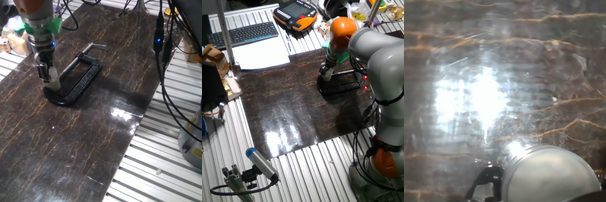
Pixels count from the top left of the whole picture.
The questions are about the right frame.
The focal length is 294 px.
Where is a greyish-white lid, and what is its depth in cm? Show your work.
Pixel: (550, 177)
Opposite edges: (502, 194), (584, 161)
Size in pixels = sqrt((584 - 502)**2 + (194 - 161)**2) = 88 px
True size ~ 6.0 cm
Distance = focal length * true size / size in pixels = 294 * 6.0 / 88 = 20.0 cm
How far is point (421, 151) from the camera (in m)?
0.270
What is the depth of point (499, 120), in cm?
27.4
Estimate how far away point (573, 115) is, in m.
0.276
